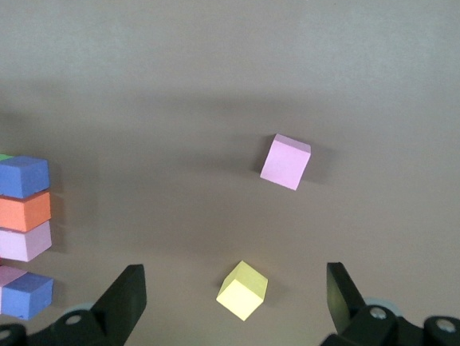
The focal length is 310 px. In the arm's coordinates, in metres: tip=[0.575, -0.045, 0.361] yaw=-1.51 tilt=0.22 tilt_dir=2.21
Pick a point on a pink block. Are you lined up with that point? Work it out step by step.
Pink block: pixel (288, 158)
Going straight down, the gripper lands at: (285, 147)
Offset right in the image ≈ 0.004 m
Offset up in the image ≈ -0.016 m
Image right, in the arm's axes = (cos(yaw), sin(yaw)) = (cos(-1.51), sin(-1.51)) = (0.061, -0.998)
Image up, in the arm's axes = (-sin(yaw), cos(yaw)) = (0.998, 0.061)
Move = offset right × image right + offset up × image up = 0.004 × (0.061, -0.998) + (-0.016) × (0.998, 0.061) = (-0.016, -0.005) m
Target = tip + move = (0.575, -0.045) + (-0.016, -0.005) = (0.559, -0.050) m
Distance to move = √((-0.016)² + (-0.005)²) = 0.017 m
Lined up (within 0.02 m)? 0.017 < 0.02, so yes
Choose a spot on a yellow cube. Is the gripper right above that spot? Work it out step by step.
Yellow cube: pixel (241, 294)
Going straight down, the gripper lands at: (285, 147)
Offset right in the image ≈ -0.074 m
Offset up in the image ≈ -0.261 m
Image right, in the arm's axes = (cos(yaw), sin(yaw)) = (cos(-1.51), sin(-1.51)) = (0.061, -0.998)
Image up, in the arm's axes = (-sin(yaw), cos(yaw)) = (0.998, 0.061)
Move = offset right × image right + offset up × image up = -0.074 × (0.061, -0.998) + (-0.261) × (0.998, 0.061) = (-0.265, 0.058) m
Target = tip + move = (0.575, -0.045) + (-0.265, 0.058) = (0.310, 0.013) m
Distance to move = √((-0.265)² + 0.058²) = 0.271 m
Lined up (within 0.02 m)? 0.271 ≥ 0.02, so no
